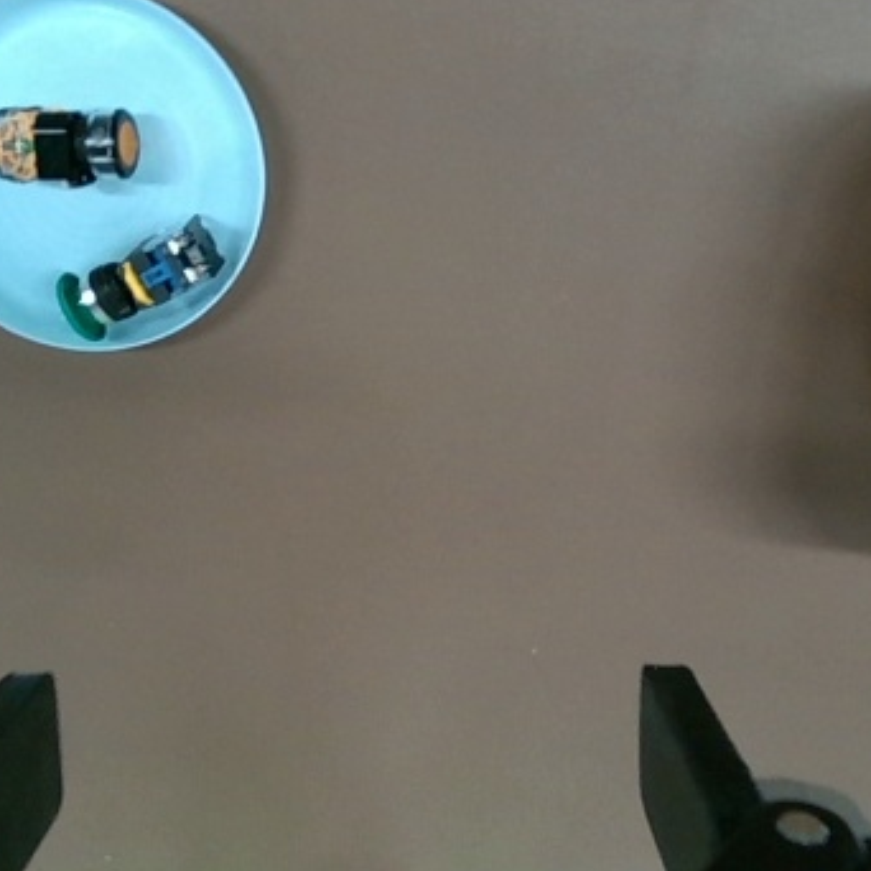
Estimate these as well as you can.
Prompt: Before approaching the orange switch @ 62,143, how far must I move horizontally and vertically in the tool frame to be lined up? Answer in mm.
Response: 161 mm to the left, then 116 mm up.

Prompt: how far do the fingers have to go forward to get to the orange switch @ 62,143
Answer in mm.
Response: About 320 mm.

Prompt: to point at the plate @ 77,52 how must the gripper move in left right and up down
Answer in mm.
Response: 161 mm to the left, then 164 mm up.

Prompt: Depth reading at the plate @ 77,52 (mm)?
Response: About 493 mm.

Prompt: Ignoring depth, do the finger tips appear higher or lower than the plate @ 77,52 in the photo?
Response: Lower.

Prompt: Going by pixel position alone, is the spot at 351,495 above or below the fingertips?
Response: Above.

